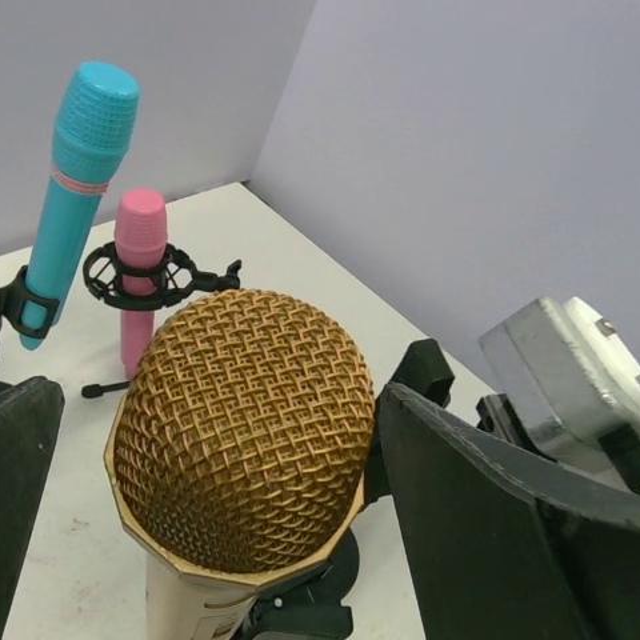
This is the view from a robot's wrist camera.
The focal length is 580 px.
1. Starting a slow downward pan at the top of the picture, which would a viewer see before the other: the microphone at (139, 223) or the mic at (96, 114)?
the mic
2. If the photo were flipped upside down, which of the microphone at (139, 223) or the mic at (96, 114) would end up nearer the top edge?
the microphone
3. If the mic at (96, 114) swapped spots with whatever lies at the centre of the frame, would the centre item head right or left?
left
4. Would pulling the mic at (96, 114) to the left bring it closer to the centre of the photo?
no
